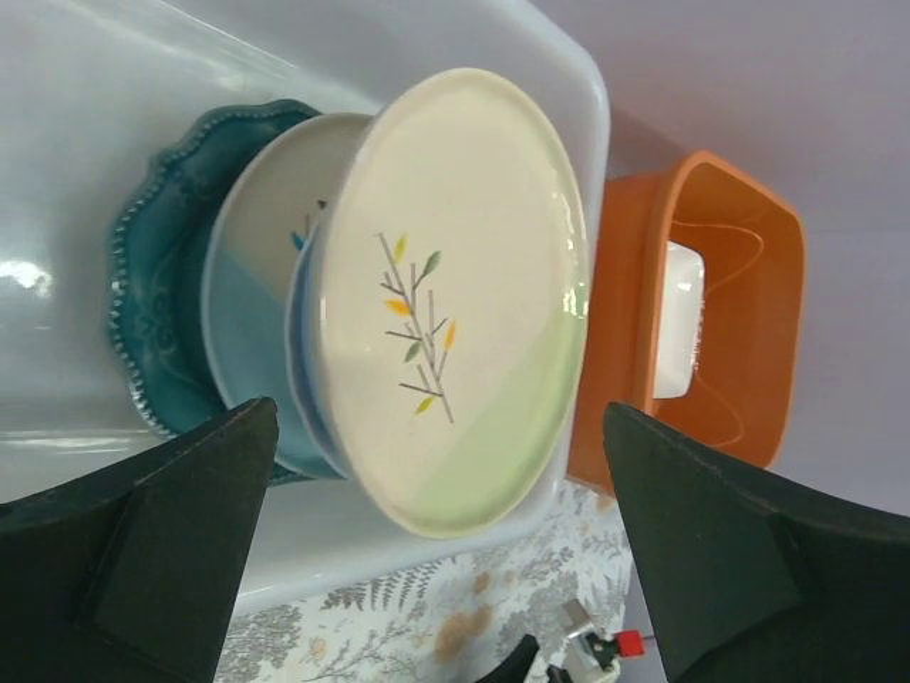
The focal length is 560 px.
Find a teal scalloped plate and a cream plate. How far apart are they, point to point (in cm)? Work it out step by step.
Teal scalloped plate: pixel (162, 228), depth ~ 24.8 cm
Cream plate: pixel (447, 290), depth ~ 24.0 cm
Difference in the image plane ~ 13.0 cm
Depth difference = 24.8 - 24.0 = 0.8 cm
Straight-line distance = sqrt(difference in the image plane**2 + depth difference**2) = sqrt(13.0**2 + 0.8**2) = 13.0 cm
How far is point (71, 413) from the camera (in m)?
0.28
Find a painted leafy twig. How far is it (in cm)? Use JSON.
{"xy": [424, 349], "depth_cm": 23.3}
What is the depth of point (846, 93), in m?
0.39
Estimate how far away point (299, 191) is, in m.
0.29
